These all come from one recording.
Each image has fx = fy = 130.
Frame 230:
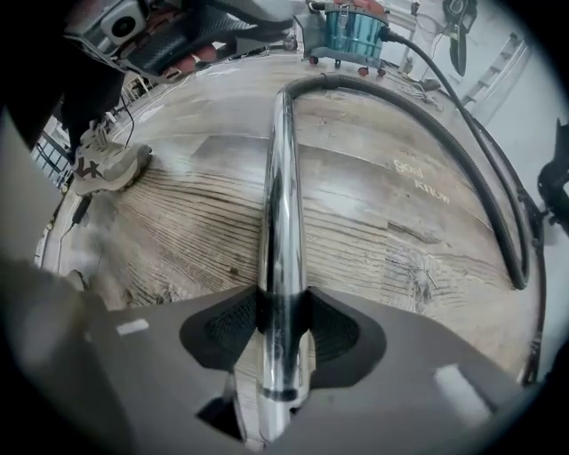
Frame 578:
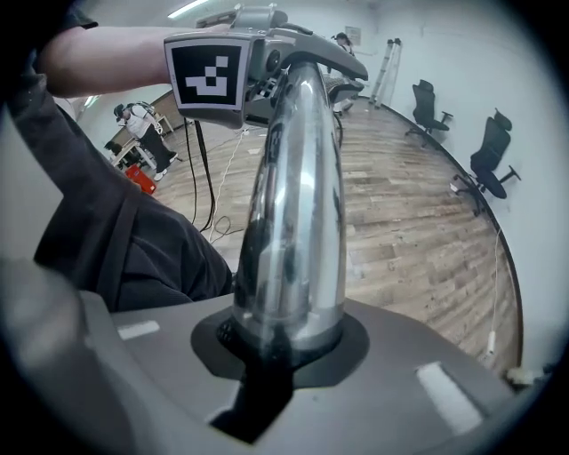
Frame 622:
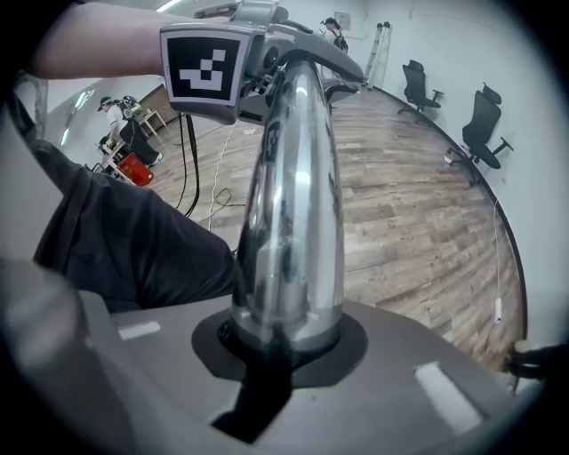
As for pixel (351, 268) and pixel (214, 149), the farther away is pixel (214, 149).
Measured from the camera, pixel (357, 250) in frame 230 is 0.12 meters away.
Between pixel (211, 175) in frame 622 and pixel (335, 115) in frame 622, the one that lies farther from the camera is pixel (335, 115) in frame 622.
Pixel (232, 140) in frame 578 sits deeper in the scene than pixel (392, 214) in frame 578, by 0.99 meters.
